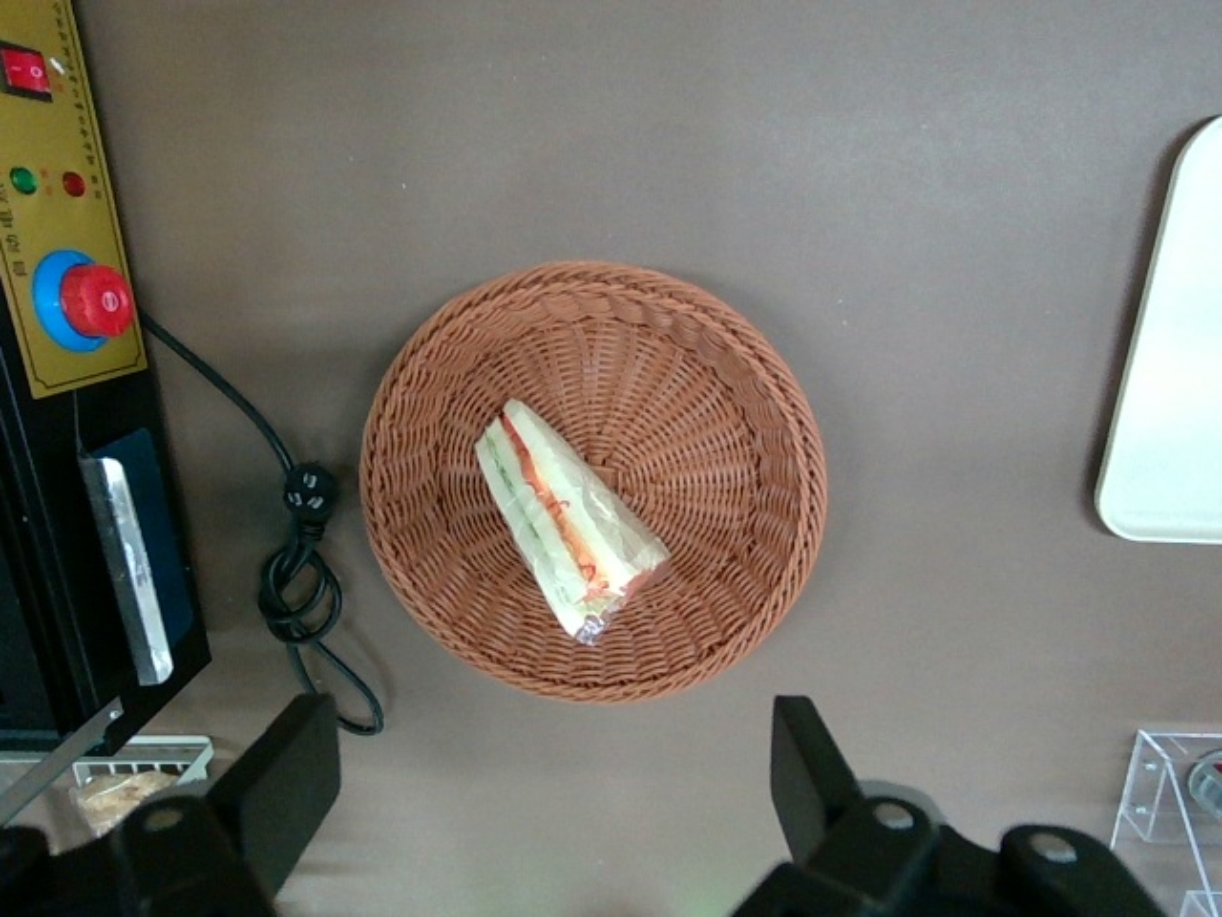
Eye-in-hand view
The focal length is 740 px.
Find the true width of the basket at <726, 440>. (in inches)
11.5 inches wide.
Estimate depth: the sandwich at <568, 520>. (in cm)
I'd estimate 42.7 centimeters.
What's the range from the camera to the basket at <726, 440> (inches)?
The depth is 19.2 inches.
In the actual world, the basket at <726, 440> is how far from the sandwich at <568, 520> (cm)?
Estimated: 12.8 centimeters.
